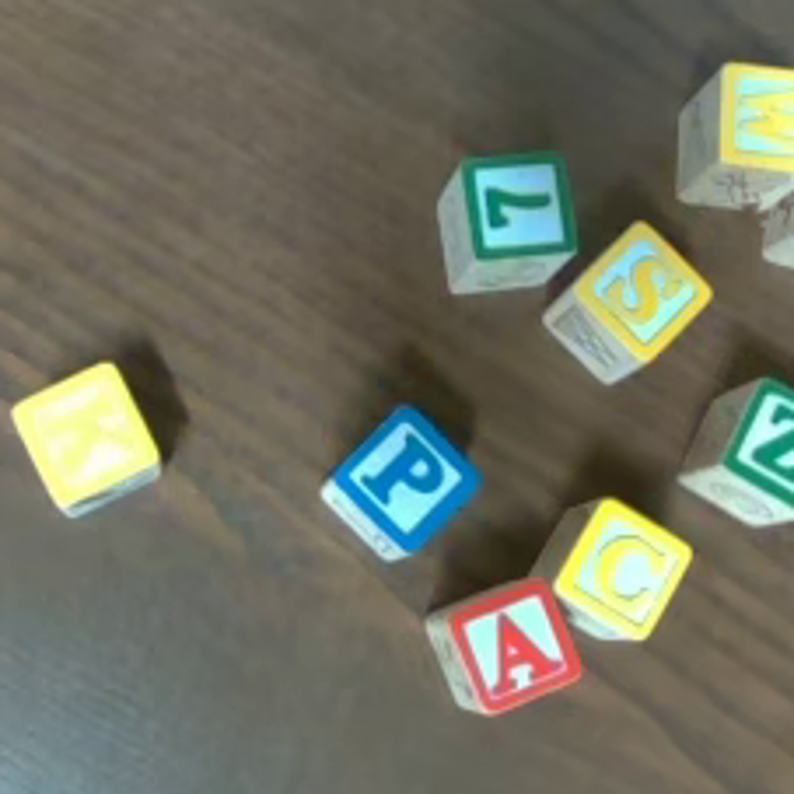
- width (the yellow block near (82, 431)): 3 cm
